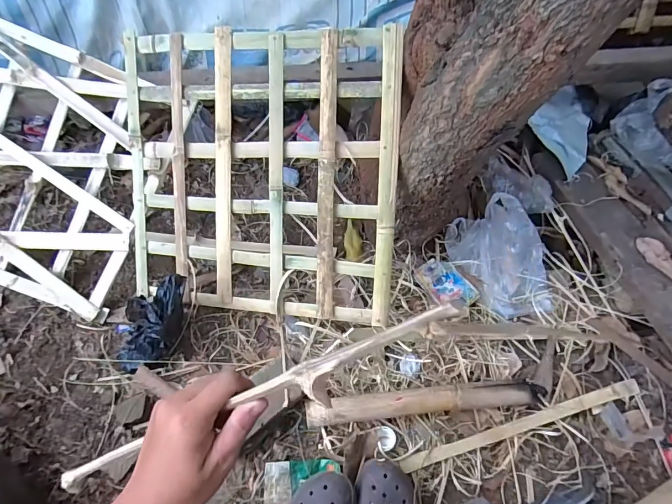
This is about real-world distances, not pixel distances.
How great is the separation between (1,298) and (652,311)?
4.244 feet

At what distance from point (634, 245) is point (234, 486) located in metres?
0.923

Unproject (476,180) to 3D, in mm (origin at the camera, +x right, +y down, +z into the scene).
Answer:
(357, -181, 1013)

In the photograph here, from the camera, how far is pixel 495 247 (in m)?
0.886

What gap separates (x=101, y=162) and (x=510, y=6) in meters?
0.818

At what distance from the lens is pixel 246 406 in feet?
0.956

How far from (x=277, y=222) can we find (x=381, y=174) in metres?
0.208

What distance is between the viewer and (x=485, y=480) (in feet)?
2.298

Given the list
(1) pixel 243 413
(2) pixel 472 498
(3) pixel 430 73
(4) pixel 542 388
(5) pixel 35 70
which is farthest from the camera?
(5) pixel 35 70

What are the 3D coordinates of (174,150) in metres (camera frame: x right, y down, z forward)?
(-0.312, -0.196, 0.768)

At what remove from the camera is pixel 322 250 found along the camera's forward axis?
718mm

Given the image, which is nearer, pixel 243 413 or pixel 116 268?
pixel 243 413

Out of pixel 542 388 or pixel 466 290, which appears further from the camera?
pixel 466 290

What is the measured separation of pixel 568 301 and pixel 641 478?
336mm

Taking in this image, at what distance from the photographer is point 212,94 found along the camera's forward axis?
29.54 inches

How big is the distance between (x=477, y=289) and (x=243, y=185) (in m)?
0.619

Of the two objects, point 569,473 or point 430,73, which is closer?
point 430,73

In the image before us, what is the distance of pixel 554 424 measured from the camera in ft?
2.438

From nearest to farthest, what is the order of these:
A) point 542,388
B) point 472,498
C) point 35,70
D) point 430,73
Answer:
1. point 430,73
2. point 472,498
3. point 542,388
4. point 35,70

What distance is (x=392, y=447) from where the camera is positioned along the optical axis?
0.704 m

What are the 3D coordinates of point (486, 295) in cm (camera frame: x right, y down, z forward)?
(33.7, 9.7, 89.0)

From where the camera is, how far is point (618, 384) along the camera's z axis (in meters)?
0.769

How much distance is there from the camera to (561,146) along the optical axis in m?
0.949
